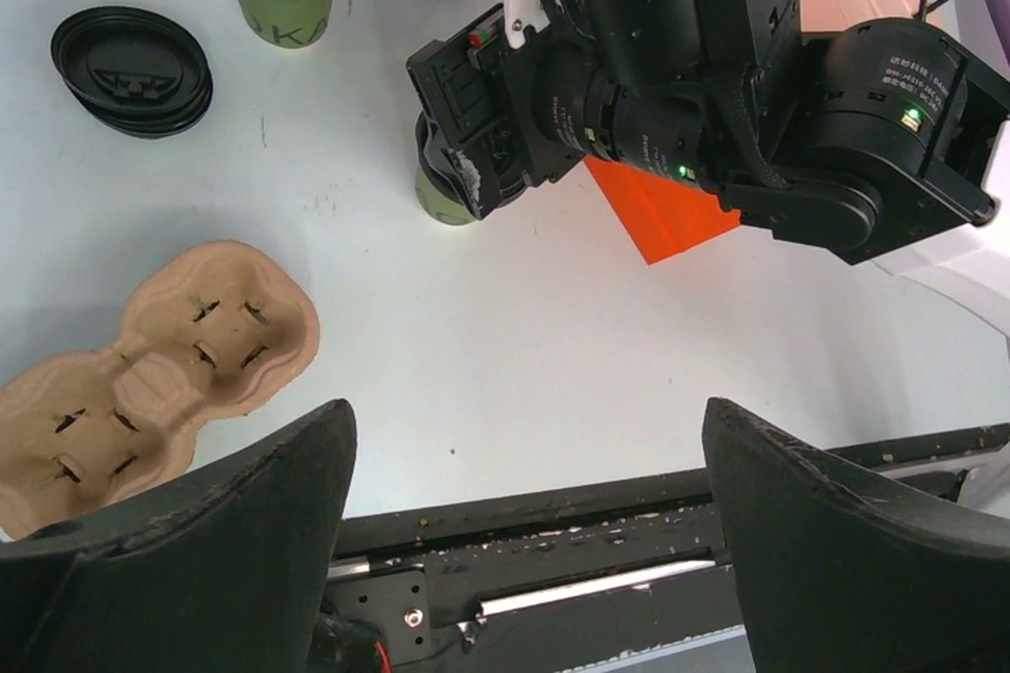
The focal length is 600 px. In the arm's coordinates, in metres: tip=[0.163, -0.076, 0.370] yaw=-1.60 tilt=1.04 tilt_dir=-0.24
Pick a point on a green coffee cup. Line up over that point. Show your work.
Green coffee cup: at (281, 28)
Where the gripper would land: (385, 414)
Gap right in the image ≈ -0.090 m
Gap up in the image ≈ 0.295 m
Image right, in the arm's axes = (cos(yaw), sin(yaw)) = (cos(-1.60), sin(-1.60)) = (-0.029, -1.000)
Image up, in the arm's axes = (-sin(yaw), cos(yaw)) = (1.000, -0.029)
Move = gap right × image right + gap up × image up = -0.090 × (-0.029, -1.000) + 0.295 × (1.000, -0.029) = (0.298, 0.081) m
Goal = tip + move = (0.163, -0.076) + (0.298, 0.081) = (0.461, 0.005) m
Length of the move = √(0.298² + 0.081²) = 0.309 m
Lined up already (within 0.02 m)? 0.309 ≥ 0.02, so no
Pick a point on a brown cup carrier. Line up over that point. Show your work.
Brown cup carrier: at (79, 438)
Where the gripper would land: (385, 414)
Gap right in the image ≈ -0.202 m
Gap up in the image ≈ -0.015 m
Image right, in the arm's axes = (cos(yaw), sin(yaw)) = (cos(-1.60), sin(-1.60)) = (-0.029, -1.000)
Image up, in the arm's axes = (-sin(yaw), cos(yaw)) = (1.000, -0.029)
Move = gap right × image right + gap up × image up = -0.202 × (-0.029, -1.000) + (-0.015) × (1.000, -0.029) = (-0.009, 0.202) m
Goal = tip + move = (0.163, -0.076) + (-0.009, 0.202) = (0.154, 0.126) m
Length of the move = √((-0.009)² + 0.202²) = 0.202 m
Lined up already (within 0.02 m)? 0.202 ≥ 0.02, so no
